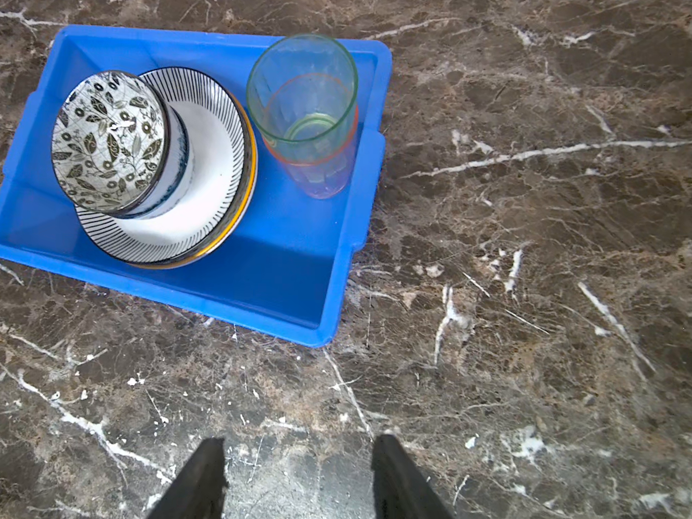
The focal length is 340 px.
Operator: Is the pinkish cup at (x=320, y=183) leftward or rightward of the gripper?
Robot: right
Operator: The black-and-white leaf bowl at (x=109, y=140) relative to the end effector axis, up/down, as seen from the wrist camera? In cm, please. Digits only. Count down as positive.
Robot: -3.4
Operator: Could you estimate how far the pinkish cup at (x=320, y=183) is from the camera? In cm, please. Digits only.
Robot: 31.7
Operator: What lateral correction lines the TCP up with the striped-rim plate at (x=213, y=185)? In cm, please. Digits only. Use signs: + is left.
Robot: 8.8
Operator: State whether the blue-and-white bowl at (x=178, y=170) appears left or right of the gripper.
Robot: left
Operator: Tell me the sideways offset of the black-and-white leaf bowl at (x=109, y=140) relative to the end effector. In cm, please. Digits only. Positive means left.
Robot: 18.7
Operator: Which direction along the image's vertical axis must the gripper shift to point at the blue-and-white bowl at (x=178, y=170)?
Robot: up
